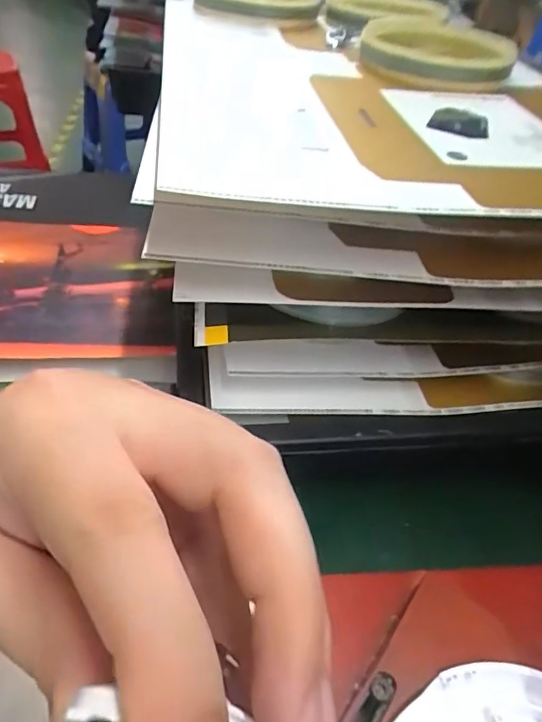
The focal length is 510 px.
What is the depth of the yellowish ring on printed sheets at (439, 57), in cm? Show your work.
Opposite edges: (360, 38), (511, 72)
True span ≈ 12.5 cm
Span in the image = sqrt((511 - 360)^2 + (72 - 38)^2) = 155 px
Distance = focal length * true span / span in the image = 510 * 12.5 / 155 = 41.1 cm
